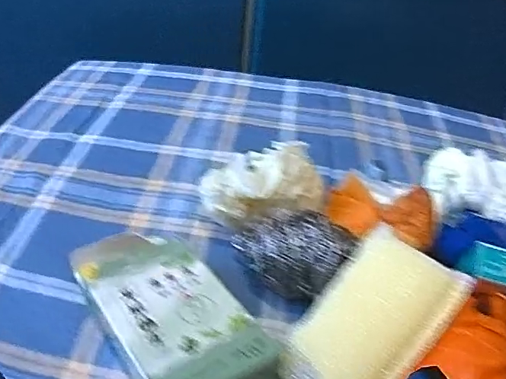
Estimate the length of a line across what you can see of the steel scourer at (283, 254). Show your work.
Physical size ≈ 4.5 cm
Opposite edges: (261, 281), (319, 213)
Size in the image = √((319 - 261)² + (281 - 213)²) = 89 px
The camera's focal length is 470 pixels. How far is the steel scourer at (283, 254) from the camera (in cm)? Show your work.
Depth = focal length · physical size / size in the image = 470 · 4.5 / 89 = 23.8 cm
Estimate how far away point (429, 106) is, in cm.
45.5
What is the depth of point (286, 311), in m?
0.24
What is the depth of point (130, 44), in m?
0.60
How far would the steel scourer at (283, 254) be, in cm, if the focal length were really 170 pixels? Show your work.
Depth = focal length · physical size / size in the image = 170 · 4.5 / 89 = 8.6 cm
